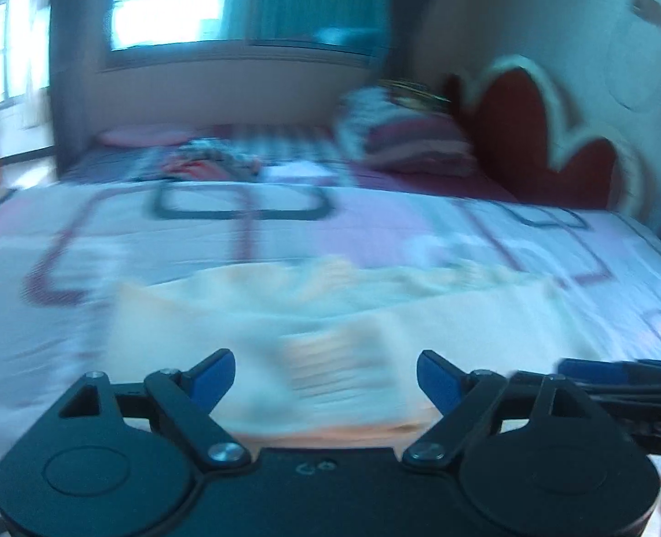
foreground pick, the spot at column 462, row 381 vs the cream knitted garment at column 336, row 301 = spot at column 462, row 381
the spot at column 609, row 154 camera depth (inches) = 30.9
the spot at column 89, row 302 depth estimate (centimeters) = 24.8
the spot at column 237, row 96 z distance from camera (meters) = 1.642
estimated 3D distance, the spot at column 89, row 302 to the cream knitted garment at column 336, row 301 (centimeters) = 22.3
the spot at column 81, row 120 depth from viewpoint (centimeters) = 141.6
